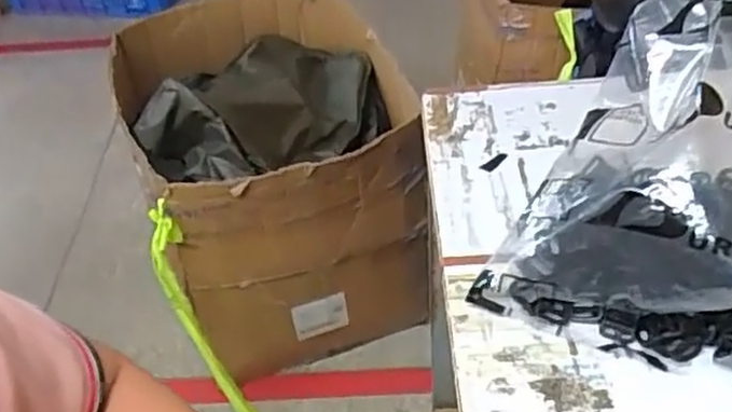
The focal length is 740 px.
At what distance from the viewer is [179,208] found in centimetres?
110.1

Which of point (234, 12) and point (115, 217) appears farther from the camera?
point (115, 217)

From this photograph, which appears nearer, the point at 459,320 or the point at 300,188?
the point at 459,320

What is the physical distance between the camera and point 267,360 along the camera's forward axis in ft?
4.539

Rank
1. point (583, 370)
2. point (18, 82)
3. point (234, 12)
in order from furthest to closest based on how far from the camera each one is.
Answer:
point (18, 82) → point (234, 12) → point (583, 370)

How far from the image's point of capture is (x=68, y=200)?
177.8 cm

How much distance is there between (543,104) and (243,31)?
2.830 feet

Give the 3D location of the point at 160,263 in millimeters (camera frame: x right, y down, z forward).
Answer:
(-309, 87, 1104)

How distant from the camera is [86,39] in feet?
7.492

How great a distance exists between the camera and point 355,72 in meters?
1.413

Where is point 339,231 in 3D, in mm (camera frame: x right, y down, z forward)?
(-44, 41, 1201)

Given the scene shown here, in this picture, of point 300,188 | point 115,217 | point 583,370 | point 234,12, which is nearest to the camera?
point 583,370

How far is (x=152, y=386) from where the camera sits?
395 mm

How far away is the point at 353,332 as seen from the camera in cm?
141.0

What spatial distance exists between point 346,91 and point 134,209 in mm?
650

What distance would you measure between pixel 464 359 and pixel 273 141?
0.724 metres

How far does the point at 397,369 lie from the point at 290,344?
0.223 meters

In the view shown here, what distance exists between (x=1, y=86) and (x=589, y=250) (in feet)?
6.192

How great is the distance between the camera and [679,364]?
54.8 centimetres

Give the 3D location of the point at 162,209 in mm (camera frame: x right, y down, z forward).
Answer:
(-305, 6, 1102)

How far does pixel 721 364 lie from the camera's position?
0.534 m

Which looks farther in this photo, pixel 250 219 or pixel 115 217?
pixel 115 217

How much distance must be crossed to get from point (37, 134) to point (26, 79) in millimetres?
260
